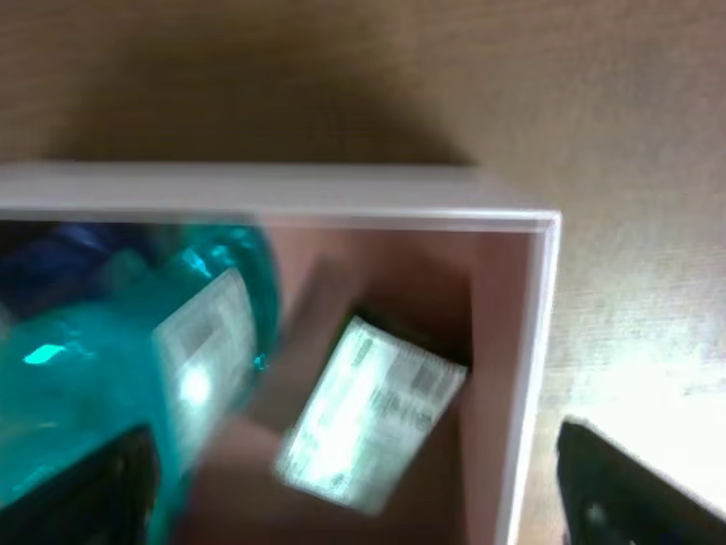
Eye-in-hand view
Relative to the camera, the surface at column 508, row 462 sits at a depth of 15 cm.
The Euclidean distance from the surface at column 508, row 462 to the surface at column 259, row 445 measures 14 cm.
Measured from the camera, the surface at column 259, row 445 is 25 cm away.
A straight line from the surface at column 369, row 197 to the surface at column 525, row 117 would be 10 cm long.
